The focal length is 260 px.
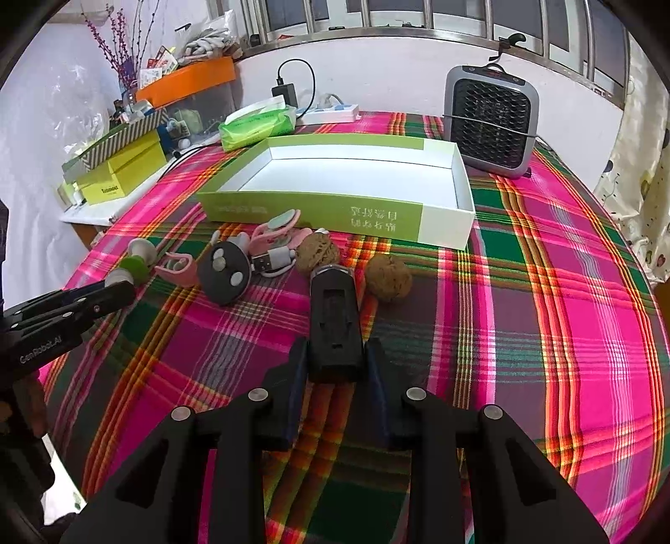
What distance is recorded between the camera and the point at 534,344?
0.119 metres

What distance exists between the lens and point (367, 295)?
160 millimetres

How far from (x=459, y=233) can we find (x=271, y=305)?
138 mm

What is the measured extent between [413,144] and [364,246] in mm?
159

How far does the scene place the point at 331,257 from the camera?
6.14 inches

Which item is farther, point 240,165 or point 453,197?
point 240,165

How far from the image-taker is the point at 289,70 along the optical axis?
1.590 feet

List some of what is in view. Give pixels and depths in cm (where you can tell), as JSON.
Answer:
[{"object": "green tissue pack", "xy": [256, 126], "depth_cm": 37.7}, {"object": "power strip", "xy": [331, 113], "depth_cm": 42.2}, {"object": "pink cable holder", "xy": [274, 234]}, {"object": "grey heater", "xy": [490, 126], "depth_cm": 21.1}]

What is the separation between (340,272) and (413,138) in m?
0.206

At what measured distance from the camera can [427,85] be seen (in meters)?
0.425

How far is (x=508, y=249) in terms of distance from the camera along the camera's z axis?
172 millimetres

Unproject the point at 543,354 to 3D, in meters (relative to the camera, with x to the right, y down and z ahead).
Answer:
(0.128, 0.045, 0.114)

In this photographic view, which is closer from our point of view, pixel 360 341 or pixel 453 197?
pixel 360 341

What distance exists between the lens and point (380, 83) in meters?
0.458

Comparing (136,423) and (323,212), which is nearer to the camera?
(136,423)

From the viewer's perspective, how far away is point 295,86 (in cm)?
51.9

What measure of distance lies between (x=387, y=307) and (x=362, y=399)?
0.190 feet

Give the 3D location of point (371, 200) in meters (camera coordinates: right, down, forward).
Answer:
(0.026, -0.055, 0.169)
